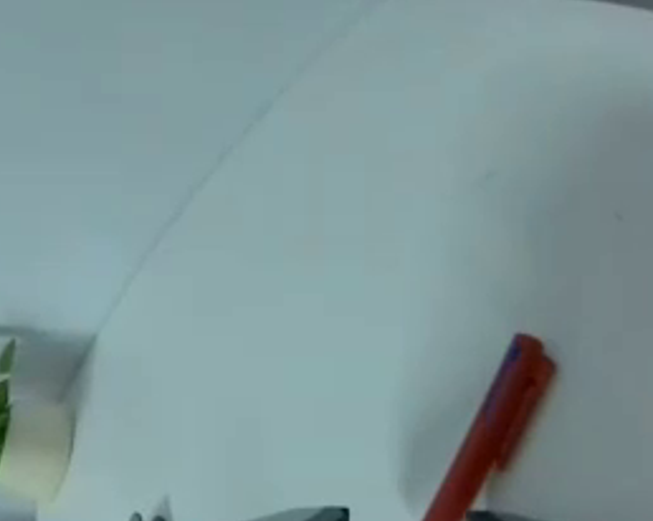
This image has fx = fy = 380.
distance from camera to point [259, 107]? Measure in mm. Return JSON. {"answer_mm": 428}
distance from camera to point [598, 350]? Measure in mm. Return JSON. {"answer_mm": 98}
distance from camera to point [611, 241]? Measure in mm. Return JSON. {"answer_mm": 111}
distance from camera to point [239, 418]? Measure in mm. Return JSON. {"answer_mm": 205}
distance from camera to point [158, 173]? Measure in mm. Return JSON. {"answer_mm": 430}
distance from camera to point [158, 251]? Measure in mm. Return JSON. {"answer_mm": 455}
